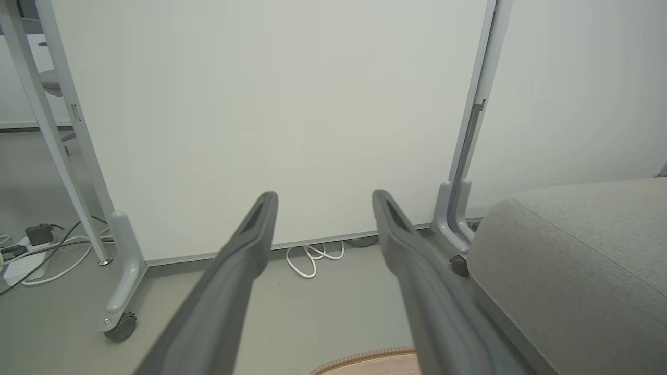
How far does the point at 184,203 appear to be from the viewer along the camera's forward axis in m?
0.661

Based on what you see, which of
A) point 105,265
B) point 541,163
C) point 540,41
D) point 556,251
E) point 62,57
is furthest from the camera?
point 541,163

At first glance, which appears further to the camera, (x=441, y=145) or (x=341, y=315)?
(x=441, y=145)

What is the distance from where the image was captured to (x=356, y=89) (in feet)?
2.117

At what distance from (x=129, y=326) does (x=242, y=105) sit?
596 mm

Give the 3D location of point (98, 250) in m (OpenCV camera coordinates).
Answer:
(-0.757, 0.228, 0.782)

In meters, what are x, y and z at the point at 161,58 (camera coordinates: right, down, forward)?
(-0.363, -0.256, 0.520)

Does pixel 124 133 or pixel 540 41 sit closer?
pixel 124 133

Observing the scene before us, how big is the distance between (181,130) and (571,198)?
861 millimetres

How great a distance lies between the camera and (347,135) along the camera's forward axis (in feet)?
2.265

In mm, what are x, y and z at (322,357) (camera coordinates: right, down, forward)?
(-25, 396, 557)

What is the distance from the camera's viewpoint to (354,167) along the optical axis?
0.737 meters

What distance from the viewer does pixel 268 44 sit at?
0.557 m

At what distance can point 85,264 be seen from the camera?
790mm

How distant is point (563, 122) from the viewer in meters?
0.840

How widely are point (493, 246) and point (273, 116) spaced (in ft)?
1.943

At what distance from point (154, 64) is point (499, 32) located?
854 mm

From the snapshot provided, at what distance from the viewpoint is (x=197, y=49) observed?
53.0 cm

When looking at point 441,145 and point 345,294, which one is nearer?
point 345,294

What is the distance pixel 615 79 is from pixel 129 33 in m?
1.401

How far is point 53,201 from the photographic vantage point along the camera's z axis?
3.434 feet

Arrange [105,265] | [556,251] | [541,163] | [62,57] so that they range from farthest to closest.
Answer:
[541,163] > [105,265] > [62,57] > [556,251]

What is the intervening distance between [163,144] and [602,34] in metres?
1.282
